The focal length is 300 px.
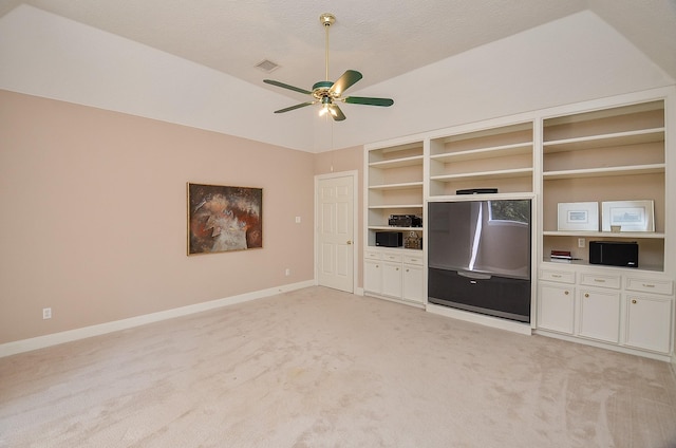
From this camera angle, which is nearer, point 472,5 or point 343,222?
point 472,5

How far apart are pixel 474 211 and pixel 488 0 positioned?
86.8 inches

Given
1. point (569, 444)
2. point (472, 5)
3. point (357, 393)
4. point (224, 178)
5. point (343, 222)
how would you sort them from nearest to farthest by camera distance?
point (569, 444)
point (357, 393)
point (472, 5)
point (224, 178)
point (343, 222)

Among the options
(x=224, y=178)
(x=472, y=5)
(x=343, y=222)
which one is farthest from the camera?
(x=343, y=222)

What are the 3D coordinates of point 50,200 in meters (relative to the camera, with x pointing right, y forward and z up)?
(-3.03, 3.16, 0.25)

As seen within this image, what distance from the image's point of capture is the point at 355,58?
12.5ft

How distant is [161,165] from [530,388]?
4637 millimetres

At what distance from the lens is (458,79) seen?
150 inches

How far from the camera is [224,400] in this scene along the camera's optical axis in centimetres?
222

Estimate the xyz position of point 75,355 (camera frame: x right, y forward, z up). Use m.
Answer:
(-2.58, 2.94, -1.29)

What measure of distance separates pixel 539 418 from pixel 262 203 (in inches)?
171

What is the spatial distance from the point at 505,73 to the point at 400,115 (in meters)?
1.42

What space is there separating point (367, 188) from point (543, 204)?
8.22 ft

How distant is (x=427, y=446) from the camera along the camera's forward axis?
70.4 inches

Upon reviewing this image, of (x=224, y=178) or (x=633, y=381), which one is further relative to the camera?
(x=224, y=178)

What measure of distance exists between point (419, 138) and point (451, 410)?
345 centimetres

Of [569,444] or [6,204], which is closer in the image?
[569,444]

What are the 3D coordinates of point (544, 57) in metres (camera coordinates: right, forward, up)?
(2.22, 3.22, 1.79)

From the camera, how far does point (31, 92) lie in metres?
3.02

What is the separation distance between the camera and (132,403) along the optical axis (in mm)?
2191

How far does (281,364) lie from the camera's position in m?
2.77

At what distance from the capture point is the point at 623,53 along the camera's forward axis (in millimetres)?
2834

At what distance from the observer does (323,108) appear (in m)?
2.92
